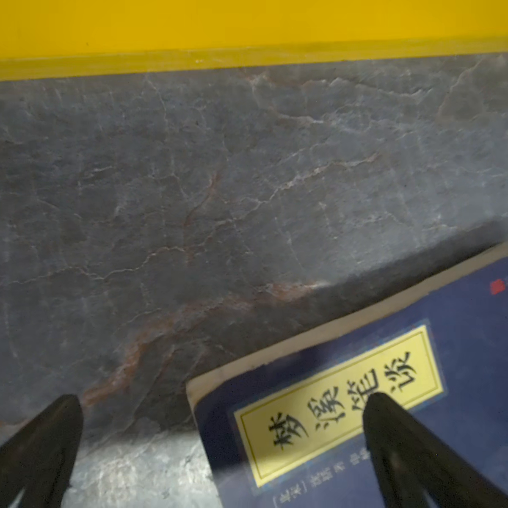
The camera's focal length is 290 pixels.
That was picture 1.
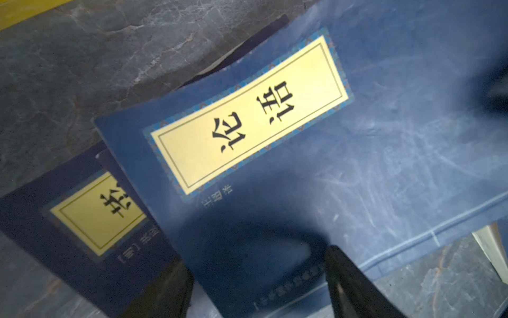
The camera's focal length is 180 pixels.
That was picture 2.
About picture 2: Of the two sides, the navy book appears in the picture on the right.
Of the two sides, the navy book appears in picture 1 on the right.
